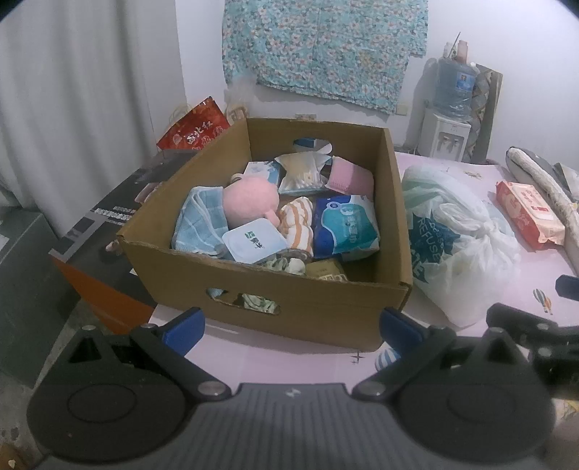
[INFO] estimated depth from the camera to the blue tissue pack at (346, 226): 34.6 cm
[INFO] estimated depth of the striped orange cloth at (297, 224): 36.4 cm
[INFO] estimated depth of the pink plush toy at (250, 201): 36.9 cm
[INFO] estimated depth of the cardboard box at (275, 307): 27.0 cm
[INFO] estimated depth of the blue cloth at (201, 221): 33.2 cm
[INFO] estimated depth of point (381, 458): 3.7 cm
